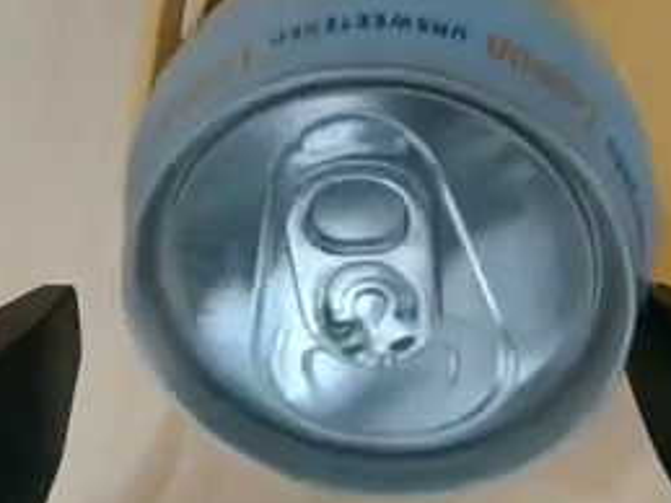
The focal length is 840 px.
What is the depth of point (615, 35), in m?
0.201
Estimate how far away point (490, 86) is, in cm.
8.1
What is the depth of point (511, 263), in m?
0.087
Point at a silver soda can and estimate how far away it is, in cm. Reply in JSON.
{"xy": [392, 211], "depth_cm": 8.5}
